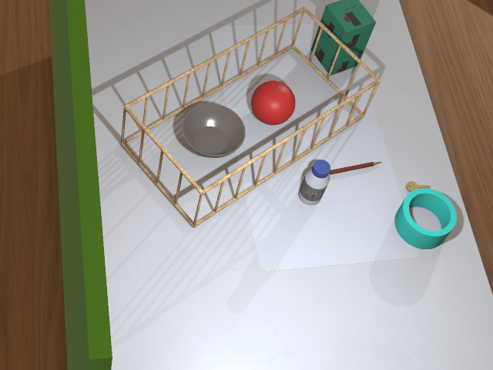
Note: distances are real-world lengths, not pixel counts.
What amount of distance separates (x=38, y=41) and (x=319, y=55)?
42.47 inches

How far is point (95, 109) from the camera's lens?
63.54 inches

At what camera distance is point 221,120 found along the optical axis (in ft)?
5.349

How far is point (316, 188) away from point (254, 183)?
0.369ft

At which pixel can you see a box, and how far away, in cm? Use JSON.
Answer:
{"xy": [347, 30], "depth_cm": 164.4}

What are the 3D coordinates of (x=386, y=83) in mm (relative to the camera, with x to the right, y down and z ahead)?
(276, -200, 1764)

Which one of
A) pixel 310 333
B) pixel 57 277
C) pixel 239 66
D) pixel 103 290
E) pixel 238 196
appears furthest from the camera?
pixel 57 277

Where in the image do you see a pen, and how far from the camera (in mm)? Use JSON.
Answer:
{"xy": [353, 167], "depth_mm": 1631}

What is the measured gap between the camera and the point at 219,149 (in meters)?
1.608

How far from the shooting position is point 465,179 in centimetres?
252.2

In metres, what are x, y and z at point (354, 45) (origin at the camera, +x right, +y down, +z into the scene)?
(0.206, -0.266, 1.698)

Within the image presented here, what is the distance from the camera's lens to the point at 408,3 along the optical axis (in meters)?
2.862

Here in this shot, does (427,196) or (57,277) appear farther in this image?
(57,277)

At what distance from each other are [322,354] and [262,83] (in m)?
0.551

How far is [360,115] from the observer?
1.700m

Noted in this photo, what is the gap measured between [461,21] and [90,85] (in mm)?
2145

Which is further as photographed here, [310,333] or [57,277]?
[57,277]

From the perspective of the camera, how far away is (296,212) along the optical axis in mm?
1568

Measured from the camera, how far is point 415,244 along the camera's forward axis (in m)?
1.564
